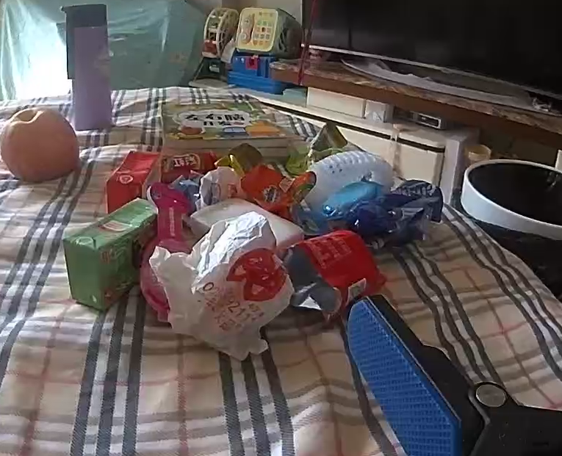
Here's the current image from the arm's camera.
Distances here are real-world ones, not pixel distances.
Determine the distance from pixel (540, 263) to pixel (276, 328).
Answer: 28.5 centimetres.
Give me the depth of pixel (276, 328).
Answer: 29.7 centimetres.
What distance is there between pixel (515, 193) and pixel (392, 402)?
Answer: 56.7 centimetres.
